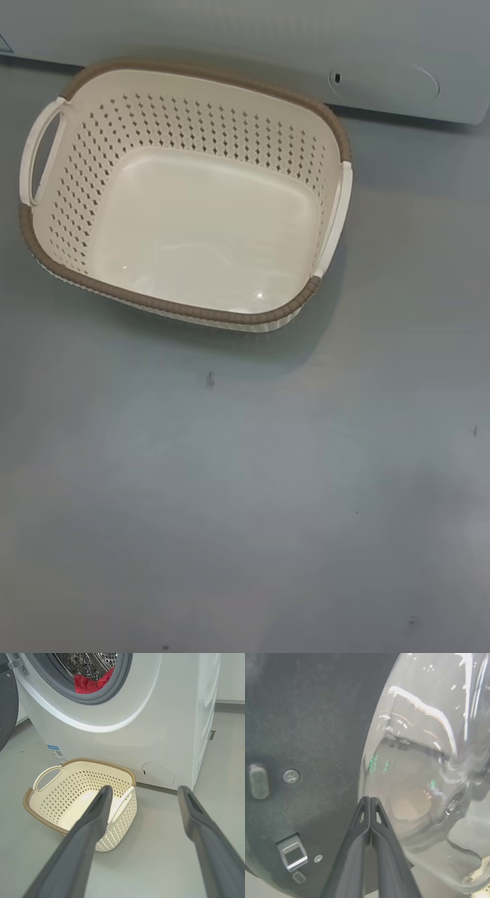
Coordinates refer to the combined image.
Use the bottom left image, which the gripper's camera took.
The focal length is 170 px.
[INFO] the round cover at (158,773) aperture needed (centimeters): 10.0
